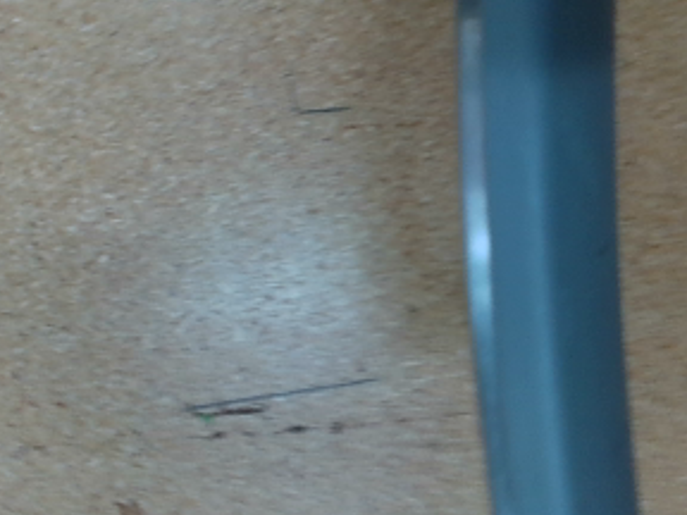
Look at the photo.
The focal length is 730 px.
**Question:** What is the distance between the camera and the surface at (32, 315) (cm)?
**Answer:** About 22.1 centimetres.

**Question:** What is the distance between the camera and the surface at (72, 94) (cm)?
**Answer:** About 21.3 centimetres.

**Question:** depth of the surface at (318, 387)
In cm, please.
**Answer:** About 22.8 centimetres.

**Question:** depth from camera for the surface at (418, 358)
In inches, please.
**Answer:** About 9.0 inches.

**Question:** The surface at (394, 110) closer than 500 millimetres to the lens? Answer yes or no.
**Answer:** Yes.

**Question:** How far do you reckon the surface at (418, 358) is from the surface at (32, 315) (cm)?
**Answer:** About 11.8 centimetres.

